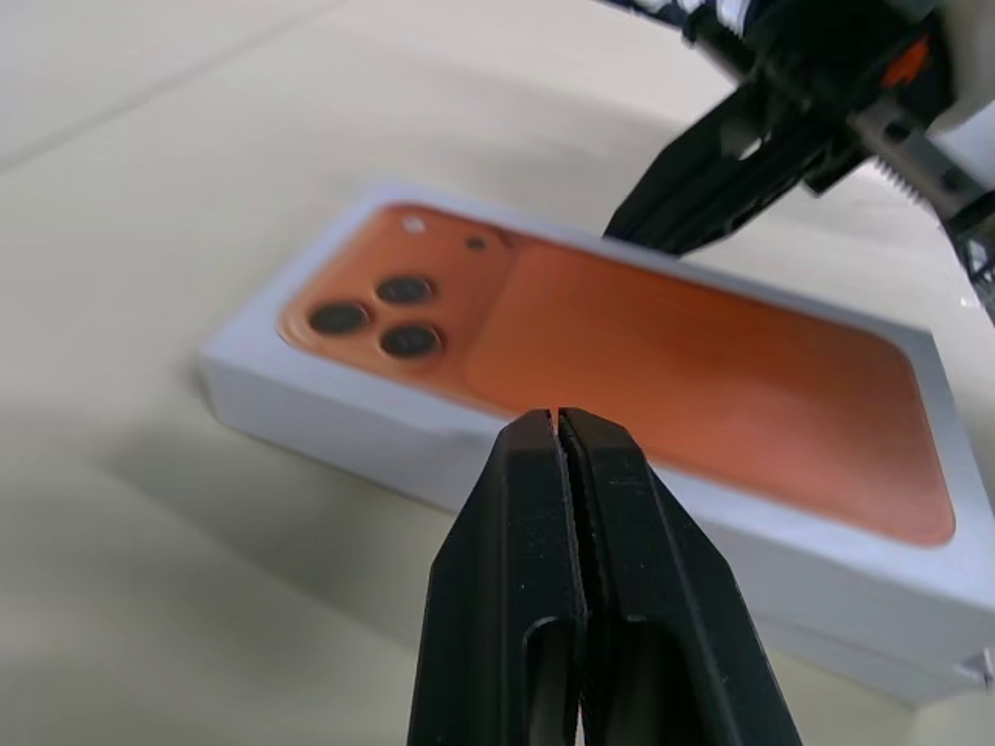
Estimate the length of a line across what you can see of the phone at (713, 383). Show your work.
True span ≈ 14.2 cm
Edge pixels: (327, 264), (934, 452)
Span in pixels = √((934 - 327)² + (452 - 264)²) = 635 px
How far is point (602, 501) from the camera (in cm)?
6.6
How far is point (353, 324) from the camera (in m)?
0.14
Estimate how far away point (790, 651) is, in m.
0.13
